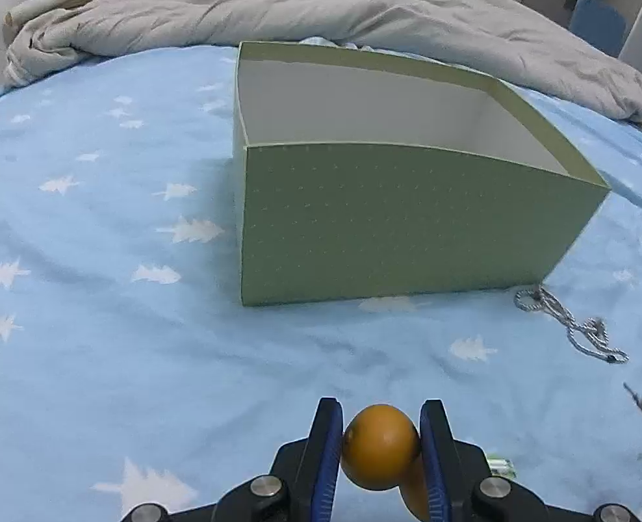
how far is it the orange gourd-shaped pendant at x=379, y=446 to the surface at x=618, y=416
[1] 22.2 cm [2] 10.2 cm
1
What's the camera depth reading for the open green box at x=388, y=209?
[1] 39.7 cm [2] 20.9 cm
2
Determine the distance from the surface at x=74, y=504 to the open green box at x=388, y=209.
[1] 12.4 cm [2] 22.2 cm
2
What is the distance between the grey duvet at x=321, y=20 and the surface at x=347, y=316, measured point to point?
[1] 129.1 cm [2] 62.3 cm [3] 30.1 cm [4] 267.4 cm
2
